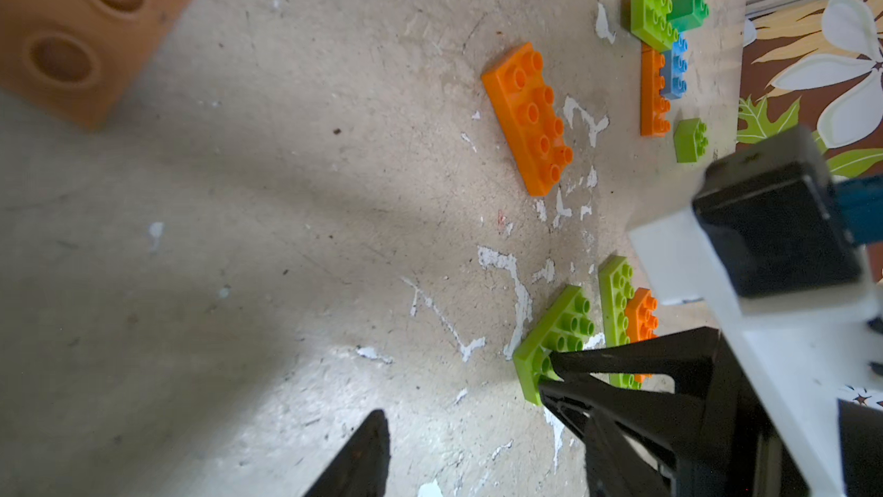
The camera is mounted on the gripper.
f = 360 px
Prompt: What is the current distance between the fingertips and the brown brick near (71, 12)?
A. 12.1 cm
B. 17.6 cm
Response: A.

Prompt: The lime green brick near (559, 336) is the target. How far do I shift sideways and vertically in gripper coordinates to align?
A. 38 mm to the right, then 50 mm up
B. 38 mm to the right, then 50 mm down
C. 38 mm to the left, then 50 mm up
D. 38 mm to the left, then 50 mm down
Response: B.

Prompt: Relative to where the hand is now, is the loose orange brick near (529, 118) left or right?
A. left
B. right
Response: B.

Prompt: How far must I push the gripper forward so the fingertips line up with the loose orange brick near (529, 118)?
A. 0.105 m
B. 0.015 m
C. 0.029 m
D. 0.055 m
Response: A.

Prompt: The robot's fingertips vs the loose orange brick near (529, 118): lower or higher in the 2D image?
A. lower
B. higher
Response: A.

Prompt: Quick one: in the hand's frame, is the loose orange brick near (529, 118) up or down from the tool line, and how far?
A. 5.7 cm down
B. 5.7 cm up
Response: B.

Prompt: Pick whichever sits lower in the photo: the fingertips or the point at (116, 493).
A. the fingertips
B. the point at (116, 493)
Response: B.

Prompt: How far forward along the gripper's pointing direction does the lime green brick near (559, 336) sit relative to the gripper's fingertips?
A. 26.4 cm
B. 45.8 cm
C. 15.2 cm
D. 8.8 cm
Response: D.

